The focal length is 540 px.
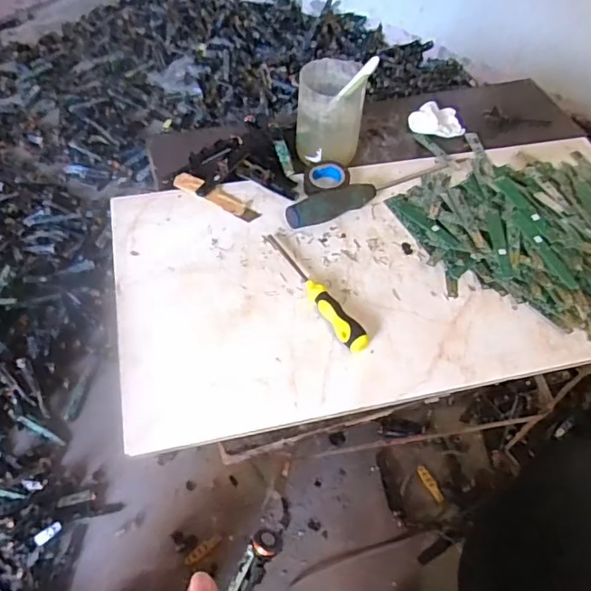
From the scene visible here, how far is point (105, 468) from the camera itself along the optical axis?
824 millimetres

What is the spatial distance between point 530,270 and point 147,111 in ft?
3.460

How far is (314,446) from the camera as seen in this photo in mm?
889

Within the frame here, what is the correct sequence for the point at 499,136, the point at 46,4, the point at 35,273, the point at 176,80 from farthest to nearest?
1. the point at 46,4
2. the point at 176,80
3. the point at 35,273
4. the point at 499,136

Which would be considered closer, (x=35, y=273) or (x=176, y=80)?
(x=35, y=273)

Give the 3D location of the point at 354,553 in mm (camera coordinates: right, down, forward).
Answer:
(87, 379, 790)

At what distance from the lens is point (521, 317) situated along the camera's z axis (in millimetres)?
520

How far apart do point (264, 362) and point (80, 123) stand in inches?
39.65

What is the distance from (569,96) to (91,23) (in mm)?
1208

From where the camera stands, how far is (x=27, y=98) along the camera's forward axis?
1282 mm

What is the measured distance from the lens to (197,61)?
137.4 cm

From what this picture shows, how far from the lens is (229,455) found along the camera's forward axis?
443mm

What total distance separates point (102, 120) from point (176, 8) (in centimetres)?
46.0

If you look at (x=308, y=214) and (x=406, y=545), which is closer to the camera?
(x=308, y=214)

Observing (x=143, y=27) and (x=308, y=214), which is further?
(x=143, y=27)

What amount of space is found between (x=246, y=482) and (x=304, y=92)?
1.912ft

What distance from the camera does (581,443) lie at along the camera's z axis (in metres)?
0.475

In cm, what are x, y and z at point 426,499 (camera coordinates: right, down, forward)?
(20.3, 31.4, 83.1)

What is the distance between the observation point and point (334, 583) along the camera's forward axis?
766 millimetres

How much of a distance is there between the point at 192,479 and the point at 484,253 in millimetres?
567

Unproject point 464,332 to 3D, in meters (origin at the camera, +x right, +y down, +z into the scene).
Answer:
(0.160, 0.035, 0.512)

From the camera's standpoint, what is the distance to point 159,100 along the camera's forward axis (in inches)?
52.03

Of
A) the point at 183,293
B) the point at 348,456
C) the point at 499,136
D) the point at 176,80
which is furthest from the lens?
the point at 176,80
